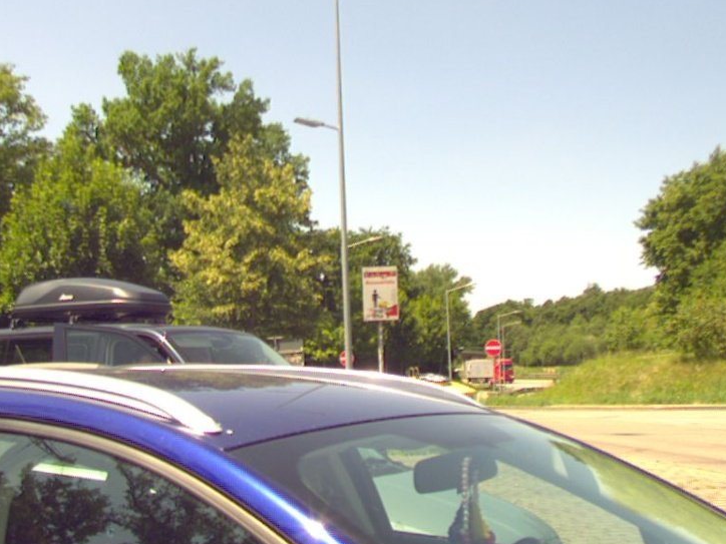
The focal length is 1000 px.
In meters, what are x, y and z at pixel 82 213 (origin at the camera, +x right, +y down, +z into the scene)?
(-9.90, -2.04, 34.56)

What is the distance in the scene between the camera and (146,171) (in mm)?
71719

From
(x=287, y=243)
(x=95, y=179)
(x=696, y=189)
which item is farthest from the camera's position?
(x=696, y=189)

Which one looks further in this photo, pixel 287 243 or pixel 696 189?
pixel 696 189

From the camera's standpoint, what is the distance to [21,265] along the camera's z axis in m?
33.2

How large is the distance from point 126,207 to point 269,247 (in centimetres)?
1288

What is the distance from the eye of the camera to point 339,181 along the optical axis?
27743 mm

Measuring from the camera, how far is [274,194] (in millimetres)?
24503

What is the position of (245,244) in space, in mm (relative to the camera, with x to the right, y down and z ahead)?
(-2976, -655, 24853)

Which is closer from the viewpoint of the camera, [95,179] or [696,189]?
[95,179]

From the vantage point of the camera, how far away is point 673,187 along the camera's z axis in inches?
2146

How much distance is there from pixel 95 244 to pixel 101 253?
725 mm

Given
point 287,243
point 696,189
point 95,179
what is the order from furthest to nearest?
point 696,189, point 95,179, point 287,243

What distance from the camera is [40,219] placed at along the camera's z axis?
1343 inches

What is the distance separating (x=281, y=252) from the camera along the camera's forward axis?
23118mm

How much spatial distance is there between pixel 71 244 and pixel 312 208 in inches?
505

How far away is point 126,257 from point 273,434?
109ft

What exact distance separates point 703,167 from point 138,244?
101ft

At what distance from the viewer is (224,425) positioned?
2519mm

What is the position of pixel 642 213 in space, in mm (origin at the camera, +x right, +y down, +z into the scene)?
(13472, -2648, 53101)

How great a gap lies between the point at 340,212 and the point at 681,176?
31.1 meters

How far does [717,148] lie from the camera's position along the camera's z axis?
5237 cm
